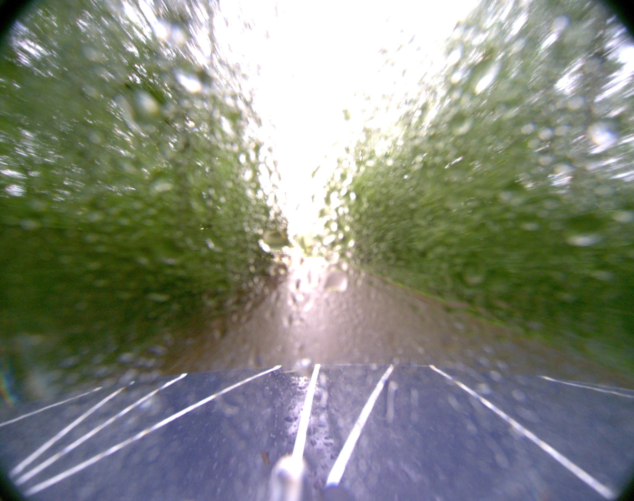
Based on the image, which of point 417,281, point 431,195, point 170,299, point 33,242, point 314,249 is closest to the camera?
point 33,242

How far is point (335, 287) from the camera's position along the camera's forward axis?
9.16m

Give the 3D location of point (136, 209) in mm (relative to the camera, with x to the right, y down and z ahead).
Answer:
(-8351, -1997, 10216)

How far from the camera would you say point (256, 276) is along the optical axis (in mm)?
12998

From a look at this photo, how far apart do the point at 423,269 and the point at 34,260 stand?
10.9 m

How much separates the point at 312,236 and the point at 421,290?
195ft

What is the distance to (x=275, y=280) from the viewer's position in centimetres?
1242

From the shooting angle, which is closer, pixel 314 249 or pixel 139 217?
pixel 139 217

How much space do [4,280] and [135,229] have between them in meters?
12.7

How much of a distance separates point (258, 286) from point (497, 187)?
371 inches

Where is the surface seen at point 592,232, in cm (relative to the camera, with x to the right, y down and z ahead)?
(499, -37, 406)

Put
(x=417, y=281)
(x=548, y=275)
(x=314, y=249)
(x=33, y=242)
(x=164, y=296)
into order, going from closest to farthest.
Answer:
(x=33, y=242)
(x=548, y=275)
(x=164, y=296)
(x=417, y=281)
(x=314, y=249)

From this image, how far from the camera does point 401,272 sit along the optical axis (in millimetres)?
12277

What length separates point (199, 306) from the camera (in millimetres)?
5563

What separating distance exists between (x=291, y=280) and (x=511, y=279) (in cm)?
920

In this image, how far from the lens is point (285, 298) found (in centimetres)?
774

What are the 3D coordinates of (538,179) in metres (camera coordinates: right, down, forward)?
(6.95, -2.30, 7.02)

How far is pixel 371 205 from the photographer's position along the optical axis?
16.2m

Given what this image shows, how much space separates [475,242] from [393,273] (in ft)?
22.7

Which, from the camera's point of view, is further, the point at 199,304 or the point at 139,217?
the point at 139,217

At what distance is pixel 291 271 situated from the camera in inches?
673

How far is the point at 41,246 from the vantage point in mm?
3620

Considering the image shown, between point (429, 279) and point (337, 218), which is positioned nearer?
point (429, 279)
